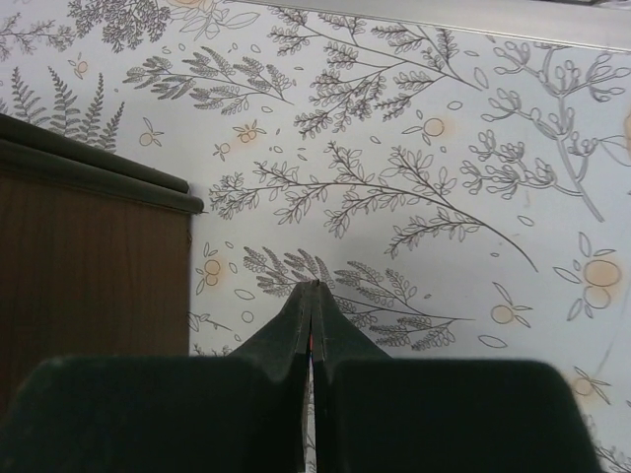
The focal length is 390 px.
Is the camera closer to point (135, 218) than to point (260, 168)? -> yes
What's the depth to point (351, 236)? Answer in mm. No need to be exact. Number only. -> 185
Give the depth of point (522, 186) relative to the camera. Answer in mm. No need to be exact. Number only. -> 169
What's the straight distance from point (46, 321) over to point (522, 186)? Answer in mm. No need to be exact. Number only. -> 188
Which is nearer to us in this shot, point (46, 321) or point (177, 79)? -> point (46, 321)
